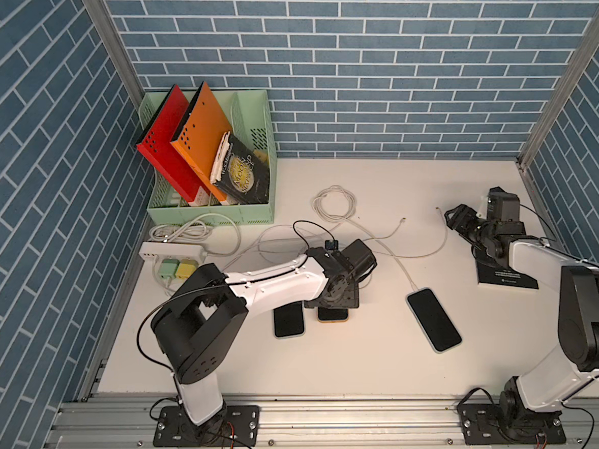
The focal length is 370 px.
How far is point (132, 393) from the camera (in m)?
0.80
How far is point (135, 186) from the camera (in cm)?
106.6
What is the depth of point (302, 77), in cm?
103.7
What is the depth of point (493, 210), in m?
0.79
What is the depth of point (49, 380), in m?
0.74
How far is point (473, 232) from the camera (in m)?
0.85
